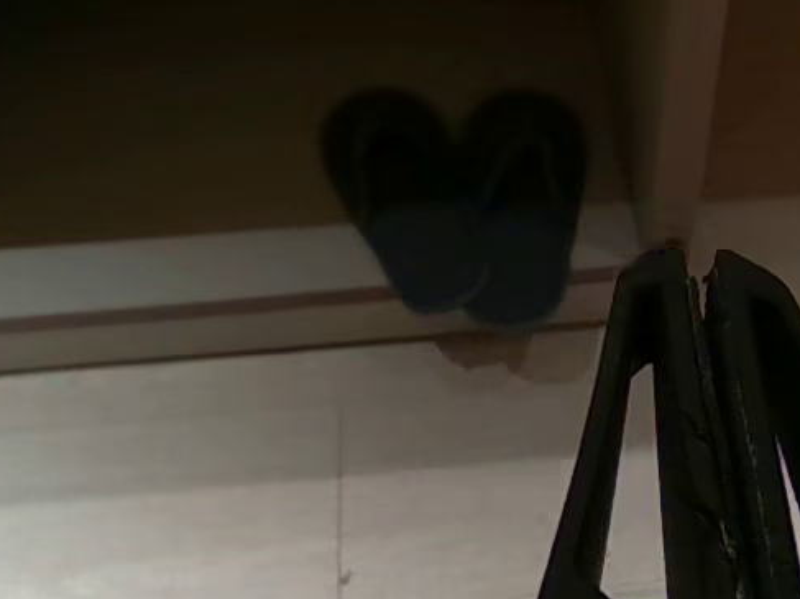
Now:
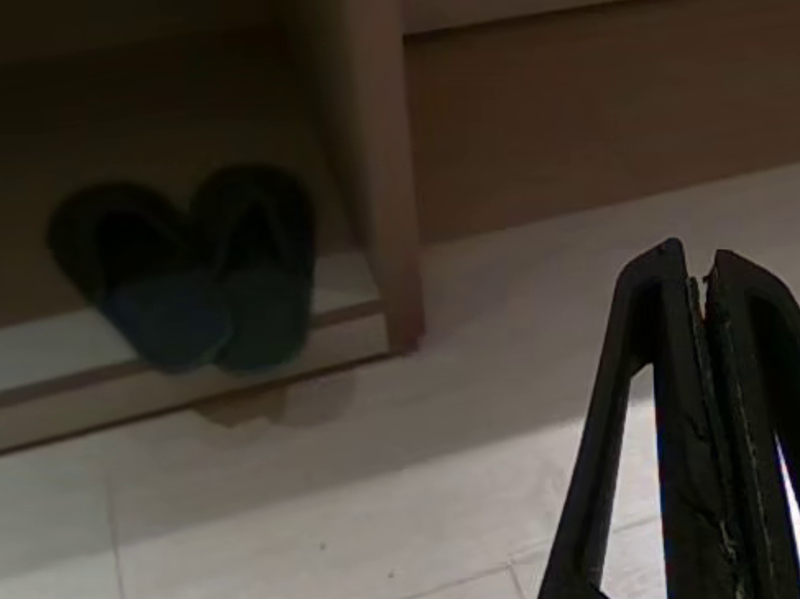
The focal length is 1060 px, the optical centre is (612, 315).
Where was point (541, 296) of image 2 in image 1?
out of view
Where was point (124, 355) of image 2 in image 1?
[375, 280]
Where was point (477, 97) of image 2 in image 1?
[769, 41]
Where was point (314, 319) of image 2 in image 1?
[572, 275]
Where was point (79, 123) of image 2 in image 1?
[365, 20]
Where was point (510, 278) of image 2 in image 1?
[776, 256]
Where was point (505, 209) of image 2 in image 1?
[781, 175]
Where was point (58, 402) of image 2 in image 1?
[308, 316]
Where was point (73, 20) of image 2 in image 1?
out of view
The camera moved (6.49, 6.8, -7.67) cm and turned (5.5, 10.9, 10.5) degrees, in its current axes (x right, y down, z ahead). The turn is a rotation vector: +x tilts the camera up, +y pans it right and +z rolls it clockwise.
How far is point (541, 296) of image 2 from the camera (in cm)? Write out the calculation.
In image 1: out of view, so can't triangulate
Depth by eye ≈ 106.2 cm
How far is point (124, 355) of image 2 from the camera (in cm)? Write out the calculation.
In image 1: (375, 280)
Lens distortion: small
Corrected for the turn = (375, 280) rotated by (-5.5, -10.9, -10.5) degrees = (158, 449)
Disparity in y = 449 - 355 = 94 px
Pixels from centre = 449 - 315 = 134 px
Depth = (focal length * move down - pixels from centre * move ahead) / disparity = (1060 * 6.8 - 134 * (-7.67)) / 94 = (7208 - (-1027.78)) / 94 = 8235.78 / 94 = 87.6 cm
